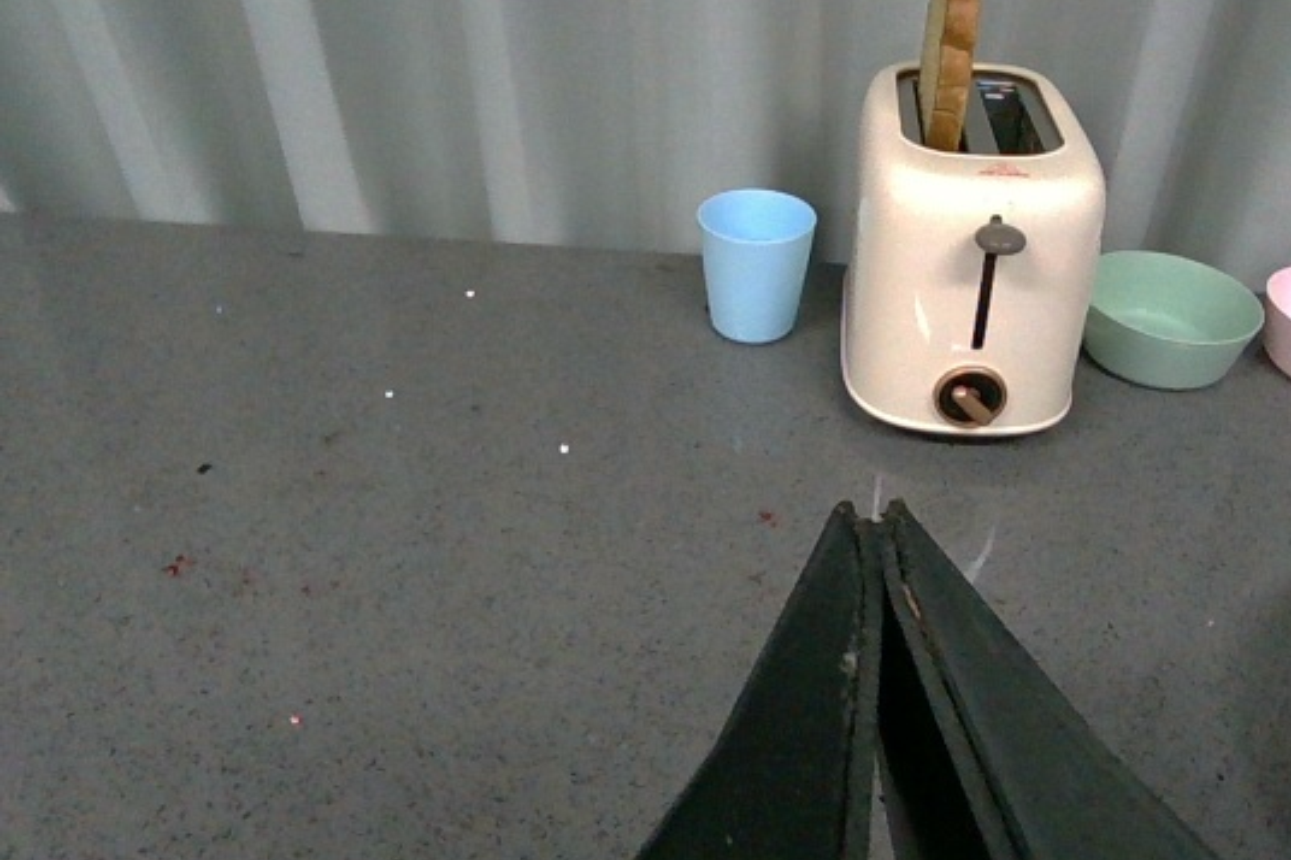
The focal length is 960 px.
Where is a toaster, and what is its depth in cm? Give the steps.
Location: (976, 242)
Edges: (854, 238), (1096, 262)
Apparent size = √((1096 - 854)² + (262 - 238)²) = 243 px
True size ≈ 12.7 cm
Depth = focal length × true size / apparent size = 960 × 12.7 / 243 = 50.2 cm
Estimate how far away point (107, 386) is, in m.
0.581
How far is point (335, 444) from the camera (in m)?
0.540
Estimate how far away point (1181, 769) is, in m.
0.381
